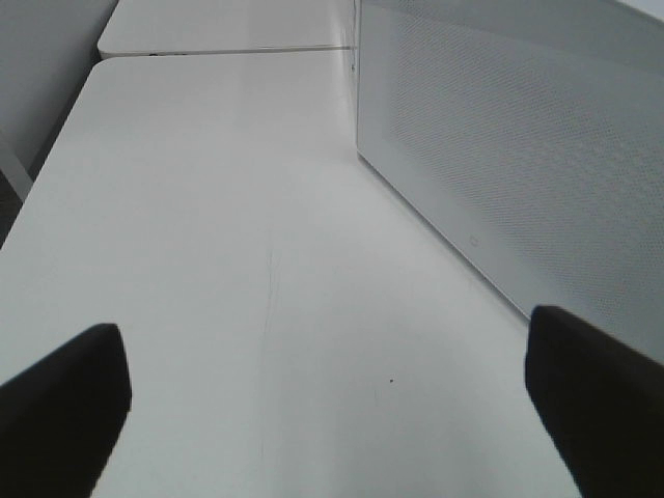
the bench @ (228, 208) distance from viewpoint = 49.3 centimeters
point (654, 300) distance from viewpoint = 28.4 centimeters
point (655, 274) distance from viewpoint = 27.7 centimeters
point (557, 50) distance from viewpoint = 27.6 centimeters
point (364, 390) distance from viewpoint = 36.5 centimeters
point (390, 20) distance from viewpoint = 39.6 centimeters
